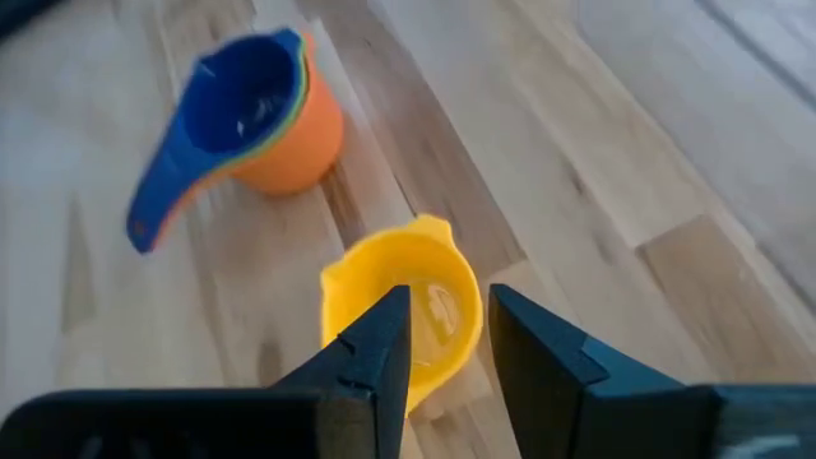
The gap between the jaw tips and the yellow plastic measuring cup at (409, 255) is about 4 inches.
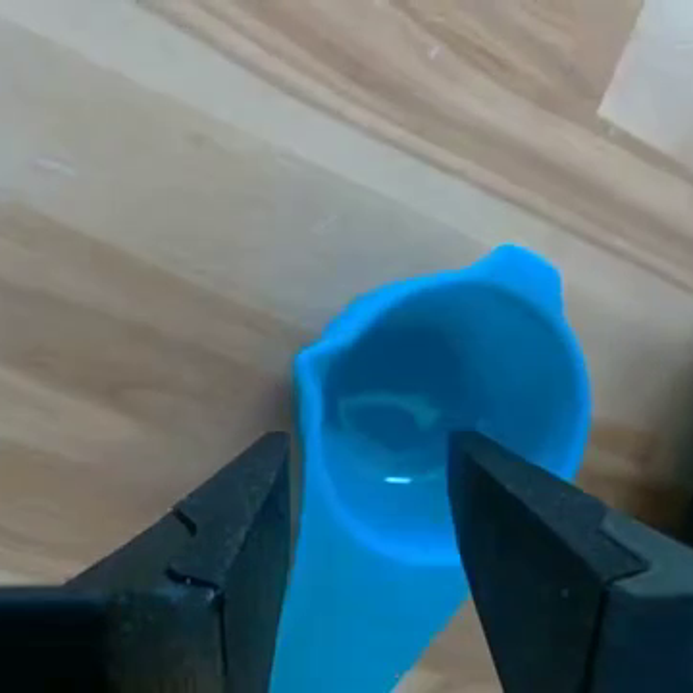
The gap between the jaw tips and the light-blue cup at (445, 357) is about 2 inches.
